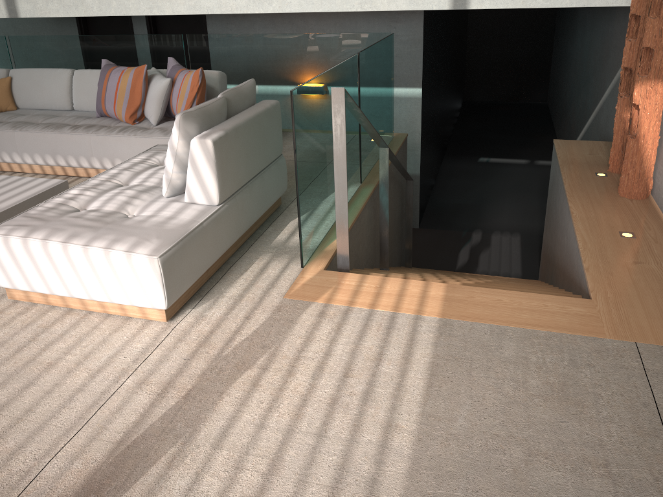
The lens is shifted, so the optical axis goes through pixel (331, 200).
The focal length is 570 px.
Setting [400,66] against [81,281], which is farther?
[400,66]

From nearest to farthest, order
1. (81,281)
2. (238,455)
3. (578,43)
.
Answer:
(238,455) → (81,281) → (578,43)

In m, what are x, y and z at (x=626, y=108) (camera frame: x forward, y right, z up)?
(4.18, 2.15, 0.67)

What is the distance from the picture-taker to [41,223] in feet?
9.25

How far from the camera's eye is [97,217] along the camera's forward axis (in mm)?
2878

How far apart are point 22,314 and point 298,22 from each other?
477 cm

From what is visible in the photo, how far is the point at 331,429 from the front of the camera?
6.66ft

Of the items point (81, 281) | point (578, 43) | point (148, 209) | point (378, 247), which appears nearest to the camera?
point (81, 281)

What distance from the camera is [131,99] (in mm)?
4721

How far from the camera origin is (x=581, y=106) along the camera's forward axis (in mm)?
7708

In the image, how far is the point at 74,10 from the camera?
5508 mm

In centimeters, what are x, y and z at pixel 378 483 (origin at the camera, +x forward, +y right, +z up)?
(181, 15, -89)

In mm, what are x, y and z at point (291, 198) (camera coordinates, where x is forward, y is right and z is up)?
(4142, -288, 16)

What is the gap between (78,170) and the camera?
4.71 meters

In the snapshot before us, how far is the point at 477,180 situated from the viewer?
8.70 meters

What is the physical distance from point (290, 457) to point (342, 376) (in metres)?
0.45

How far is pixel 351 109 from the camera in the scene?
3.16 m

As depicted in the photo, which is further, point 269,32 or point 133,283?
point 269,32

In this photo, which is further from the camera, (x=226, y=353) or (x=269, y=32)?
(x=269, y=32)

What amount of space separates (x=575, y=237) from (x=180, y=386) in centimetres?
247

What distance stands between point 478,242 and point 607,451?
4902 millimetres

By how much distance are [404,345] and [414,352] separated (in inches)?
2.6

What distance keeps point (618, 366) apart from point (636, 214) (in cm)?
169
